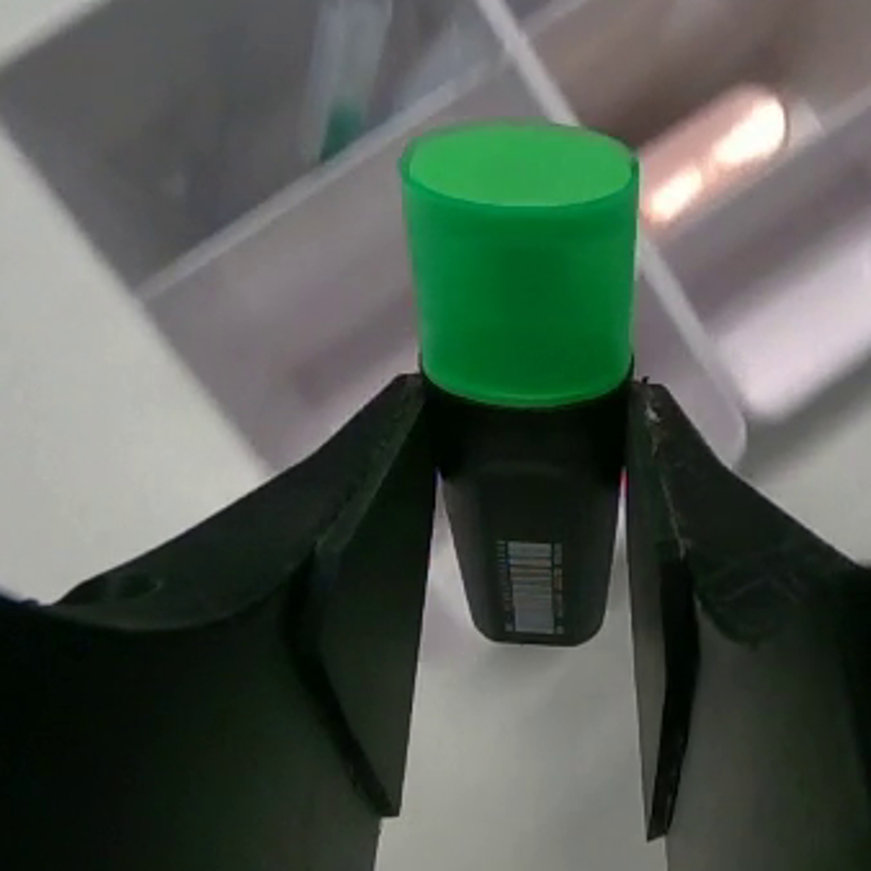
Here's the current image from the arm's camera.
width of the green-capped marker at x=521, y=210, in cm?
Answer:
2.7 cm
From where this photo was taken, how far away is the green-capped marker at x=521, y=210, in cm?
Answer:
11.9 cm
